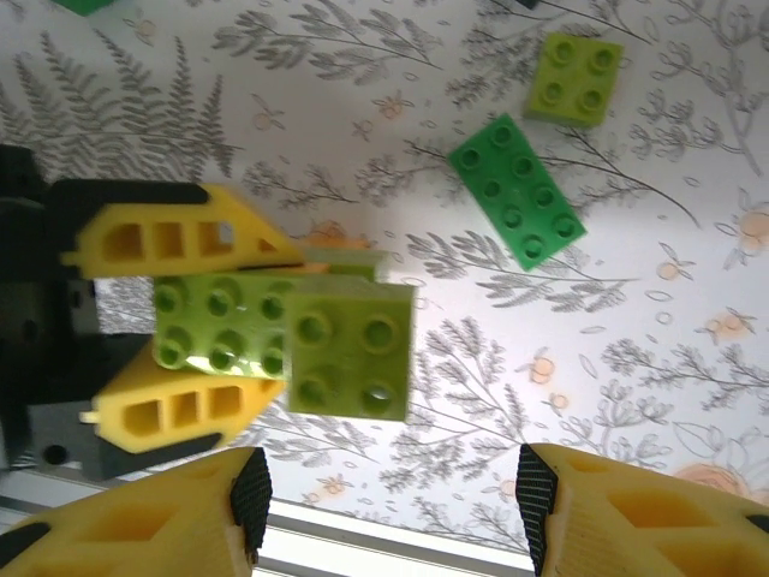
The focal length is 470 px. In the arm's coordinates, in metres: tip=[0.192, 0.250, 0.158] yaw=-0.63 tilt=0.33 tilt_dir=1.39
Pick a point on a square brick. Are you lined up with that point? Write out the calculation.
Square brick: at (349, 361)
Going straight down, the gripper lands at: (406, 418)
Gap right in the picture ≈ -0.013 m
Gap up in the picture ≈ 0.015 m
Picture right, in the arm's axes = (cos(yaw), sin(yaw)) = (cos(-0.63), sin(-0.63)) = (0.808, -0.589)
Picture up, in the arm's axes = (-sin(yaw), cos(yaw)) = (0.589, 0.808)
Move = gap right × picture right + gap up × picture up = -0.013 × (0.808, -0.589) + 0.015 × (0.589, 0.808) = (-0.002, 0.020) m
Target = tip + move = (0.192, 0.250) + (-0.002, 0.020) = (0.190, 0.270) m
Distance to move = √((-0.002)² + 0.020²) = 0.02010 m
Lined up (within 0.02 m)? 0.02010 ≥ 0.02, so no
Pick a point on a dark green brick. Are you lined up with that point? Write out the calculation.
Dark green brick: at (517, 207)
Going straight down, the gripper lands at: (406, 418)
Gap right in the picture ≈ 0.039 m
Gap up in the picture ≈ 0.054 m
Picture right, in the arm's axes = (cos(yaw), sin(yaw)) = (cos(-0.63), sin(-0.63)) = (0.808, -0.589)
Picture up, in the arm's axes = (-sin(yaw), cos(yaw)) = (0.589, 0.808)
Move = gap right × picture right + gap up × picture up = 0.039 × (0.808, -0.589) + 0.054 × (0.589, 0.808) = (0.063, 0.021) m
Target = tip + move = (0.192, 0.250) + (0.063, 0.021) = (0.255, 0.271) m
Distance to move = √(0.063² + 0.021²) = 0.066 m
Lined up (within 0.02 m)? 0.066 ≥ 0.02, so no
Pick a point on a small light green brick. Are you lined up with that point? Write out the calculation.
Small light green brick: at (577, 78)
Going straight down, the gripper lands at: (406, 418)
Gap right in the picture ≈ 0.062 m
Gap up in the picture ≈ 0.107 m
Picture right, in the arm's axes = (cos(yaw), sin(yaw)) = (cos(-0.63), sin(-0.63)) = (0.808, -0.589)
Picture up, in the arm's axes = (-sin(yaw), cos(yaw)) = (0.589, 0.808)
Move = gap right × picture right + gap up × picture up = 0.062 × (0.808, -0.589) + 0.107 × (0.589, 0.808) = (0.113, 0.050) m
Target = tip + move = (0.192, 0.250) + (0.113, 0.050) = (0.305, 0.300) m
Distance to move = √(0.113² + 0.050²) = 0.124 m
Lined up (within 0.02 m)? 0.124 ≥ 0.02, so no
